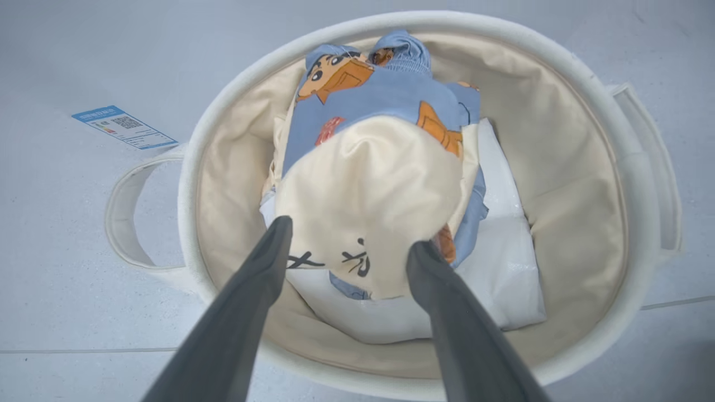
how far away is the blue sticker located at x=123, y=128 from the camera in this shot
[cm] 37.4 centimeters
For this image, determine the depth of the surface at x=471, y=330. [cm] 6.0 centimeters
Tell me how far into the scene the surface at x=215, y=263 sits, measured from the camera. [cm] 22.1 centimeters
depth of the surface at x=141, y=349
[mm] 414 millimeters
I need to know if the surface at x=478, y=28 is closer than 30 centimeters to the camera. Yes
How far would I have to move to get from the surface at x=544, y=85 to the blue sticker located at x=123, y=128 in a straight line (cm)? 49.2 centimeters
